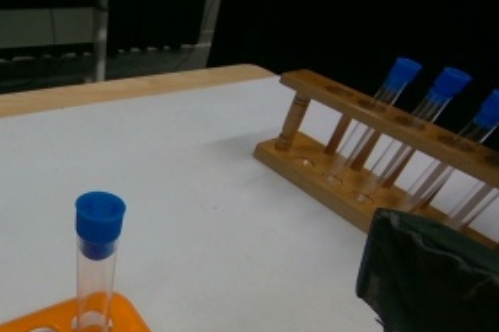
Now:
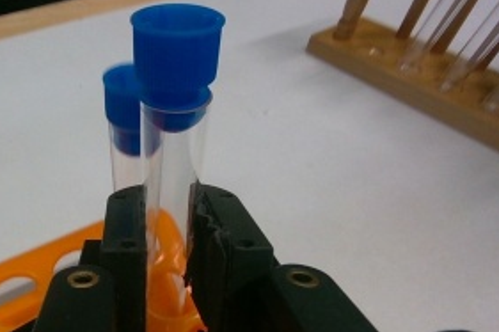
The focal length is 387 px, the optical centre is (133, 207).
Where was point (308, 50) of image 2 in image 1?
[254, 155]
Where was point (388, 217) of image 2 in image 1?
[310, 308]
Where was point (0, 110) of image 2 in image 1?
out of view
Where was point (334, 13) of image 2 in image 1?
[277, 125]
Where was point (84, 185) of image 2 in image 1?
[52, 262]
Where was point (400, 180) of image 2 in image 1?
[322, 276]
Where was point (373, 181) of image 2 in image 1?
[300, 276]
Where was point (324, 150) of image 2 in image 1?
[262, 244]
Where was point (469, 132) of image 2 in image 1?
hidden
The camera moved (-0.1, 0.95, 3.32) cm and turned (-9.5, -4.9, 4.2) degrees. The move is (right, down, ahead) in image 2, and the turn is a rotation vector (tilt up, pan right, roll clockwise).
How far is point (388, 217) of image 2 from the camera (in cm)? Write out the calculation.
Same point in image 1: (310, 308)
Lens distortion: small
With the camera's turn undone = (310, 308) rotated by (9.5, 4.9, -4.2) degrees = (351, 230)
Disparity in x = 351 - 388 = -37 px
Pixels from centre = 351 - 133 = 218 px
Depth = (focal length * move right - pixels from centre * move ahead) / disparity = (387 * (-0.1) - 218 * 3.32) / (-37) = (-38.7 - 723.76) / (-37) = -762.46 / (-37) = 20.6 cm
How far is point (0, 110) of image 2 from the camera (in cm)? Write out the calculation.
Same point in image 1: out of view, so can't triangulate
Depth by eye ≈ 27.4 cm
